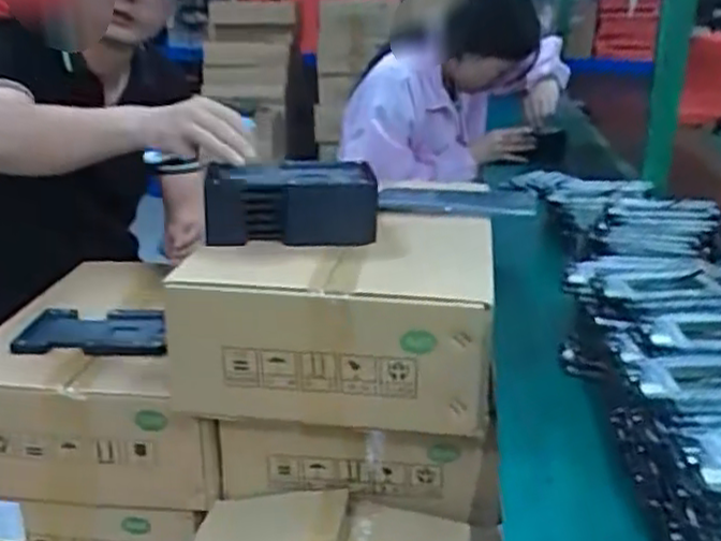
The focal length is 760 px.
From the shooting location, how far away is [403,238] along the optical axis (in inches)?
32.95

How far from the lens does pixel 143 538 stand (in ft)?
2.847

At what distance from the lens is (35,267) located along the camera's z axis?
1.181 m

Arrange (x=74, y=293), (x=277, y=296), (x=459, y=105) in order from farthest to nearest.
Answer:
1. (x=459, y=105)
2. (x=74, y=293)
3. (x=277, y=296)

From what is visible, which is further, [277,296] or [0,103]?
[0,103]

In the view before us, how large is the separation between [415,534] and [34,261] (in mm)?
738

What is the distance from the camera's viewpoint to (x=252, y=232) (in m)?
0.863

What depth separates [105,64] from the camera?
3.773ft

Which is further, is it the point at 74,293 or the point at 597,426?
the point at 74,293

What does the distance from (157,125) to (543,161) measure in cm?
116.4

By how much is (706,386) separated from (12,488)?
0.731 m

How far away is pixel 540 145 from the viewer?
5.691 ft

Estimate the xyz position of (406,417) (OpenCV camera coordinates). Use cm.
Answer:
(4.4, 14.0, 72.9)

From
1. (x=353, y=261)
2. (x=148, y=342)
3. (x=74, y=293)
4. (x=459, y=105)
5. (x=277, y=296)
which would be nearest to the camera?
(x=277, y=296)

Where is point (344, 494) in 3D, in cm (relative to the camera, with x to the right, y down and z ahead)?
(-1.7, 24.0, 81.8)

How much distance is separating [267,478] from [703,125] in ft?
5.854

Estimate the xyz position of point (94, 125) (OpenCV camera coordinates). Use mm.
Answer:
(-295, -161, 846)

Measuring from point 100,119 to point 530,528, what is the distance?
0.612m

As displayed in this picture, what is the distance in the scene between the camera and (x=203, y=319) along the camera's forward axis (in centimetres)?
72.3

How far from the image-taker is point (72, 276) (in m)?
1.173

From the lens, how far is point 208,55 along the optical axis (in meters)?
2.496

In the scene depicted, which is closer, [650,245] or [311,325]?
[311,325]

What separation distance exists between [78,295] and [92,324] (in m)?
0.288
